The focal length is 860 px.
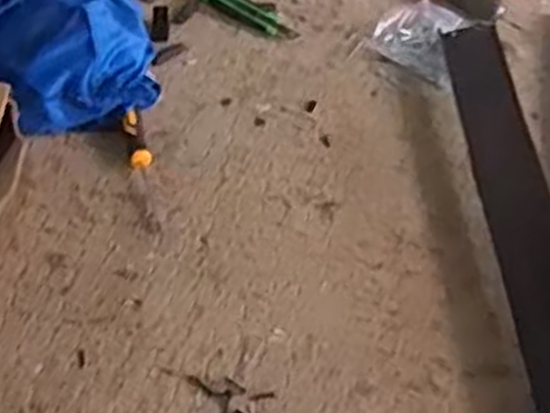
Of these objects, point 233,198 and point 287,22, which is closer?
point 233,198

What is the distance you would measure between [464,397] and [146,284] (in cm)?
31.7

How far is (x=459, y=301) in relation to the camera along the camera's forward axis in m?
0.887

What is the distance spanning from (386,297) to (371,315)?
29 mm

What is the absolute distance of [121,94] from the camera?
965 mm

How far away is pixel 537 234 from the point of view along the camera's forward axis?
37.14 inches

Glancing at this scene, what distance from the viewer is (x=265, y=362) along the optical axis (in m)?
0.804

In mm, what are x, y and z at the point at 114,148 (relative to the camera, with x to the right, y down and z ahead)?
(-183, -66, 969)

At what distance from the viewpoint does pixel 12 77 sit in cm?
92.4

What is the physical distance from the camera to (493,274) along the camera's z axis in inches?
36.13

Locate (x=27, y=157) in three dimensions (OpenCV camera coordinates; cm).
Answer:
(-27.3, -5.4, 93.2)

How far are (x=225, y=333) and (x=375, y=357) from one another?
0.144 meters

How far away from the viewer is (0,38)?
3.312 ft

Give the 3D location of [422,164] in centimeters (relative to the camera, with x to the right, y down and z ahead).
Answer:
(16.9, -4.9, 102.1)

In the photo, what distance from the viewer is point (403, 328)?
85.4 cm

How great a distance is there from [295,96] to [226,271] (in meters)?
0.295

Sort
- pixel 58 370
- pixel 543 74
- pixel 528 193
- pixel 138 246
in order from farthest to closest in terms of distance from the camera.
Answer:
pixel 543 74 → pixel 528 193 → pixel 138 246 → pixel 58 370

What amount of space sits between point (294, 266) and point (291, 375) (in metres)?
0.130

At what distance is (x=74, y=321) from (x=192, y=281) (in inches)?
4.90

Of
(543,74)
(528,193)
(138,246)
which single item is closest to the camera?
(138,246)

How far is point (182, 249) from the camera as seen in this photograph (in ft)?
2.891

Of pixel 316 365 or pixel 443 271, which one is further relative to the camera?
pixel 443 271

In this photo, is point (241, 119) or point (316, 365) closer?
point (316, 365)
